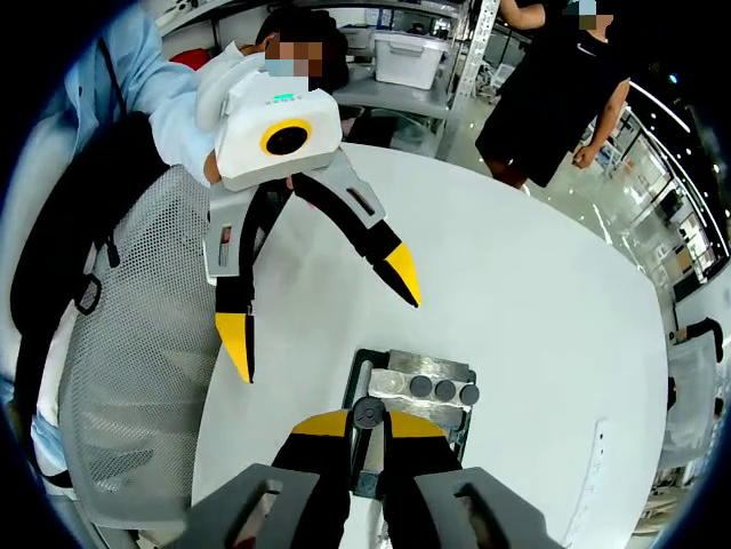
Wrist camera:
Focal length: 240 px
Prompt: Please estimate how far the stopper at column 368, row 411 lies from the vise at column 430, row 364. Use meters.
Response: I get 0.107 meters.

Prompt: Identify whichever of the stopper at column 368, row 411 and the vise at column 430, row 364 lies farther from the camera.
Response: It's the vise.

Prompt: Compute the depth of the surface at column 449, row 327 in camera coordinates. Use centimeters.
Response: 26.9 centimeters or so.

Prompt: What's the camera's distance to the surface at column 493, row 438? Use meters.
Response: 0.216 meters.

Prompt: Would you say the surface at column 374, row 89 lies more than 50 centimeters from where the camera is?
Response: Yes.

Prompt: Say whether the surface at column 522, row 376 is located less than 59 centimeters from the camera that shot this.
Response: Yes.

